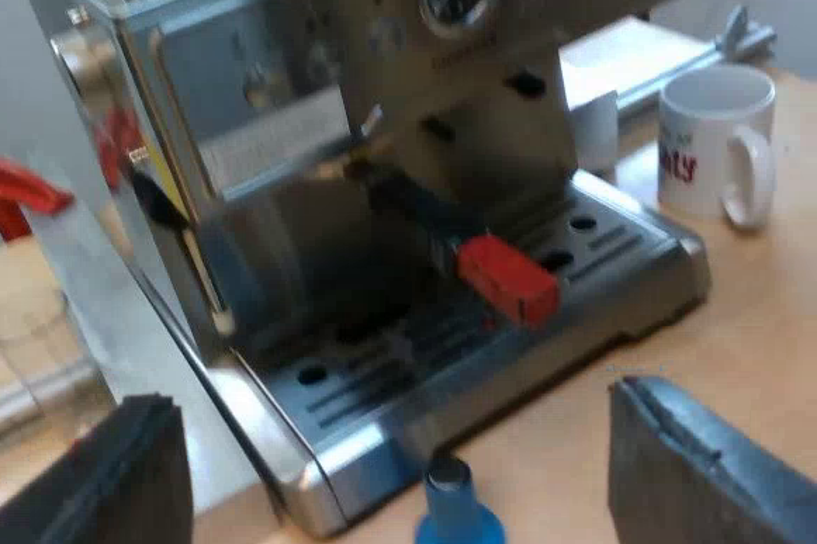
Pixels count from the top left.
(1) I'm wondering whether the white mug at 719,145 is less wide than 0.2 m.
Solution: yep
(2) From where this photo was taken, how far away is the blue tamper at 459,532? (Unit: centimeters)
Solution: approximately 44.8 cm
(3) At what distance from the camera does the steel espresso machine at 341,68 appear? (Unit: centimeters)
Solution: approximately 38.2 cm
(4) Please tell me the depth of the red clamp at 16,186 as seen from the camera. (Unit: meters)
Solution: approximately 0.768 m
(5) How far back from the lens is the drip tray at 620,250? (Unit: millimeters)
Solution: approximately 572 mm
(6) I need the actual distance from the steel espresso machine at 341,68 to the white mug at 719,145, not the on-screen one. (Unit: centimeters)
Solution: approximately 36.2 cm
